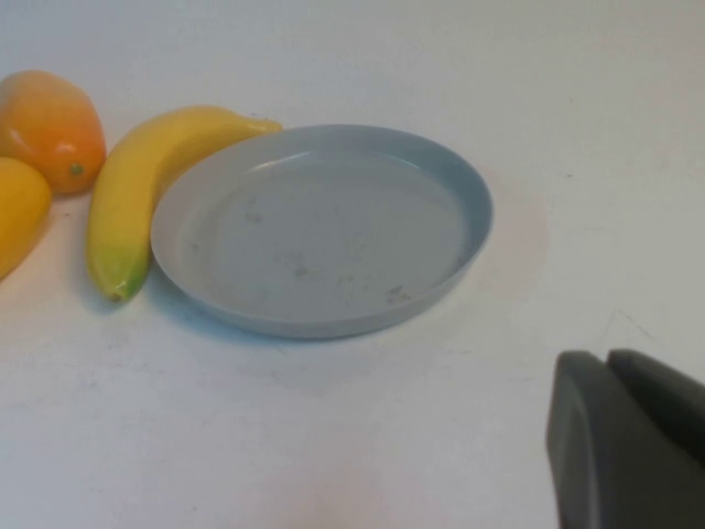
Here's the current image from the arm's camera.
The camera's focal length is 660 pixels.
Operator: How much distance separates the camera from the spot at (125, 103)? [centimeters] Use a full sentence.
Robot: In this image, the depth of the spot at (125, 103) is roughly 50.7 centimeters.
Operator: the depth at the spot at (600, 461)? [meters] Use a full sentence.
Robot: In this image, the depth of the spot at (600, 461) is roughly 0.080 meters.
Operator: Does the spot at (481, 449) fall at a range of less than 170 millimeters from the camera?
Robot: no
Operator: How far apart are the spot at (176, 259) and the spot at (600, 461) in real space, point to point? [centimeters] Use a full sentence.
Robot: From the spot at (176, 259) to the spot at (600, 461) it is 29.6 centimeters.
